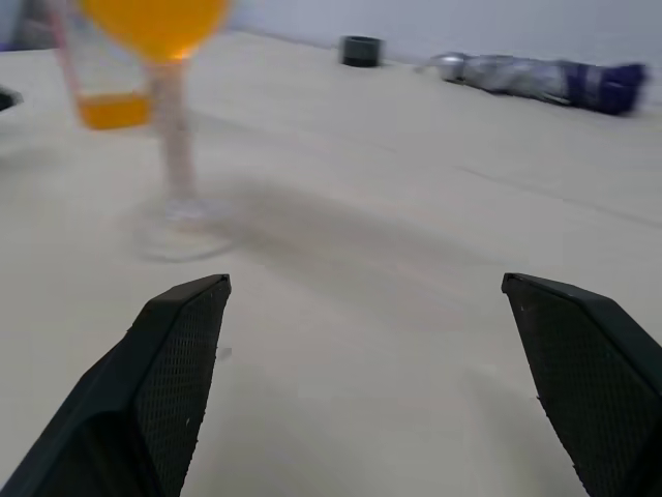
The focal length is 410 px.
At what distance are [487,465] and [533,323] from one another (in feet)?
0.128

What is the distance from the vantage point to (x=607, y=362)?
0.066m

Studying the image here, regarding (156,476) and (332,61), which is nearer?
(156,476)

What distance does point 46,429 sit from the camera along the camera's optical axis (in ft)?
0.185

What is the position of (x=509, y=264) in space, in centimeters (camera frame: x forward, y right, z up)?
(19.8, 9.0, -0.7)

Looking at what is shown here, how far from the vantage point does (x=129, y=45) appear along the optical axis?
160mm

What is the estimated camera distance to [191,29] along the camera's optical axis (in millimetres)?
158

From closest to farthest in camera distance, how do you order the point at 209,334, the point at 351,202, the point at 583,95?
the point at 209,334
the point at 351,202
the point at 583,95

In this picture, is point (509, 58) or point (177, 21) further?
point (509, 58)

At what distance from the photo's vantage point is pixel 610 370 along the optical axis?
6.5 cm

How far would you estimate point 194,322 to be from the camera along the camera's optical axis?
0.079m

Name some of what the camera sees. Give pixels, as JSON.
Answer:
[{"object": "glass stem", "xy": [174, 134]}]

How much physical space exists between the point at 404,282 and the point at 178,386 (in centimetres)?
13.0

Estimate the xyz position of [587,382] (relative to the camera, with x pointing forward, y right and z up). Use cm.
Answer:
(7.0, 4.6, -2.3)

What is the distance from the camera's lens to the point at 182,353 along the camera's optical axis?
0.072 meters

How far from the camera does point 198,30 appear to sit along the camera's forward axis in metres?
0.159

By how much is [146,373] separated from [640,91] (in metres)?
0.557

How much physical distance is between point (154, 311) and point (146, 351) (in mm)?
11
